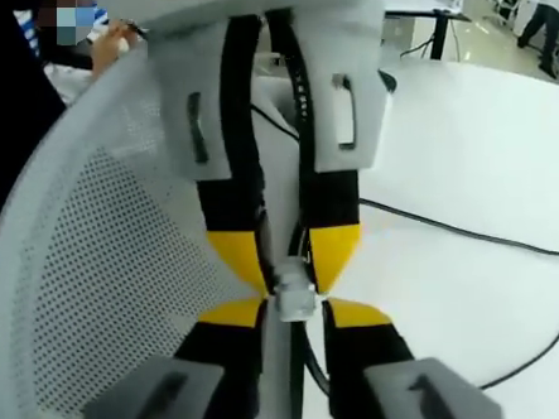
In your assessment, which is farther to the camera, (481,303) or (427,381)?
(481,303)

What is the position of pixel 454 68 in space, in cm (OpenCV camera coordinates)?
(39.4, -31.1, 44.2)

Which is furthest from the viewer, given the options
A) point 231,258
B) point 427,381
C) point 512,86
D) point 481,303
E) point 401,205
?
point 512,86

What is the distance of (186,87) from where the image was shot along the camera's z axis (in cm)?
7.9

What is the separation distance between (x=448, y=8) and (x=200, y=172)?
1.802 feet

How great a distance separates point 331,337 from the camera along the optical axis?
0.080 meters

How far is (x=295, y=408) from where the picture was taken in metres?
0.208

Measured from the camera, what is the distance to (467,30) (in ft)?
7.253

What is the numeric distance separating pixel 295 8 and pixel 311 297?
111 mm

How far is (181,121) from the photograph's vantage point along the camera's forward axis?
0.086m

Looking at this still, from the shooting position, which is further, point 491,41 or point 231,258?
point 491,41

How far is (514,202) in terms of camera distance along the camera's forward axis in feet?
0.877

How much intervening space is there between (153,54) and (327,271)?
4.25 inches

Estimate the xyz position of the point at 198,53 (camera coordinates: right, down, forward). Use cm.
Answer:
(-2.7, -5.0, 7.3)

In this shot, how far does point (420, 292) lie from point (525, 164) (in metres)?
0.303

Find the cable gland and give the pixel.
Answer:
(295, 292)

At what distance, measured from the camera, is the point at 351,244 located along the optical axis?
99mm

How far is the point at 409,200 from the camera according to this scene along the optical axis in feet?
0.987
